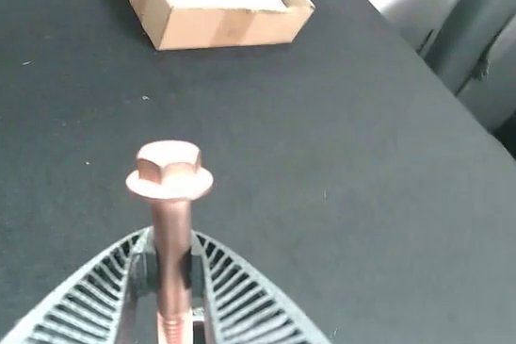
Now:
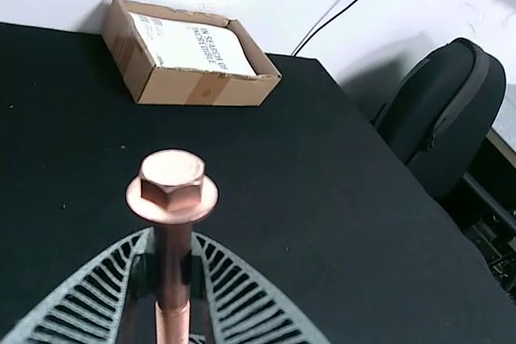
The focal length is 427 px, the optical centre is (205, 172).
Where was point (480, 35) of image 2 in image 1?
out of view
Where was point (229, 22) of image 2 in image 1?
out of view
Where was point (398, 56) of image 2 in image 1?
out of view
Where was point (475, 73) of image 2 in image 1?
out of view
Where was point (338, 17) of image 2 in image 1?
out of view
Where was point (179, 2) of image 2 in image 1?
out of view
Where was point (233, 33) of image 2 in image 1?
out of view
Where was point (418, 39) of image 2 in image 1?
out of view
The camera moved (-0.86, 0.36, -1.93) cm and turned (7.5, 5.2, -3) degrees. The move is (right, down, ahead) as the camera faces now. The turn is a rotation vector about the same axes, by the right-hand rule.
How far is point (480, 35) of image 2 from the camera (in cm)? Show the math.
In image 1: out of view, so can't triangulate
Estimated depth ~ 81.5 cm
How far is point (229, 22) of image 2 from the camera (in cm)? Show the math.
In image 1: out of view, so can't triangulate
Estimated depth ~ 51.2 cm
